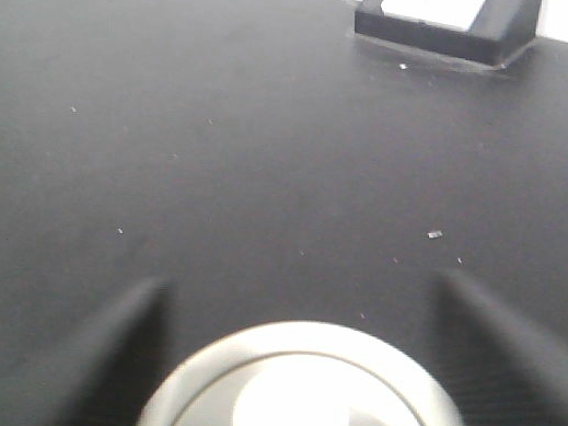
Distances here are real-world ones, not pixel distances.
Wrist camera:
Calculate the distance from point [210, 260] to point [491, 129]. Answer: 8.7in
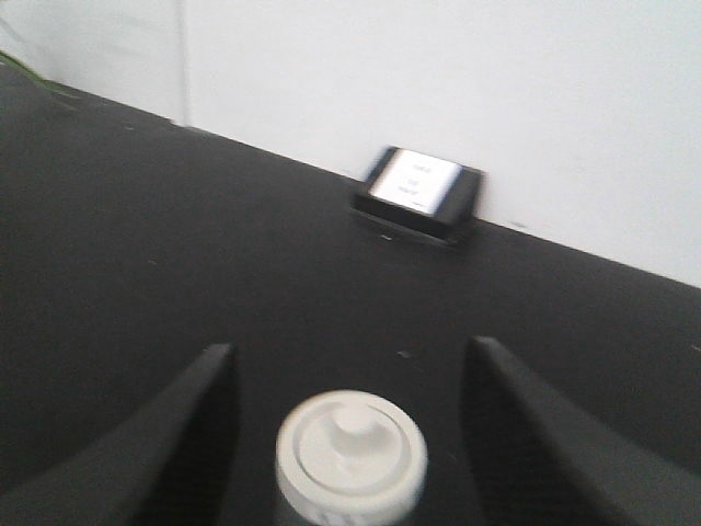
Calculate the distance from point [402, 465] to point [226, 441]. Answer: 7.7in
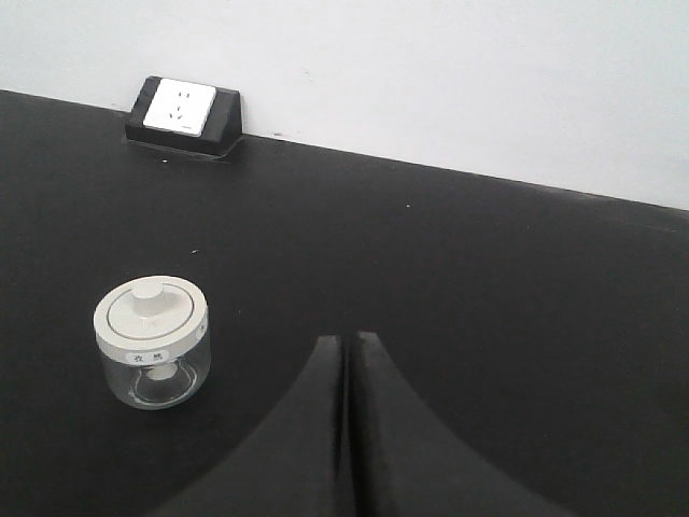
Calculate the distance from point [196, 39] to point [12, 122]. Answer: 12.0in
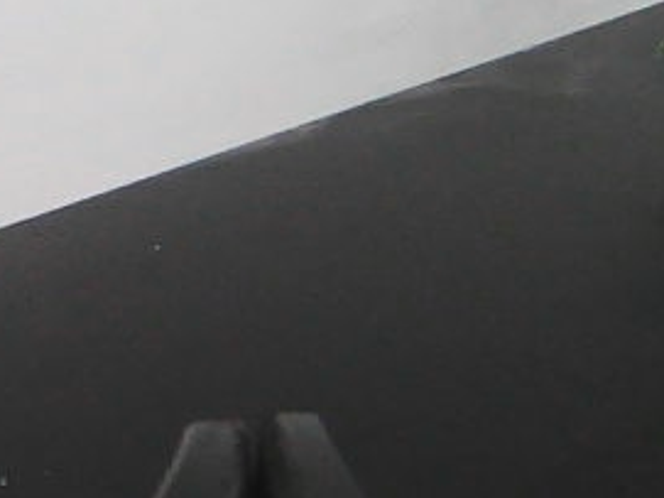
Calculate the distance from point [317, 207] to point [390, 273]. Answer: 5.1in
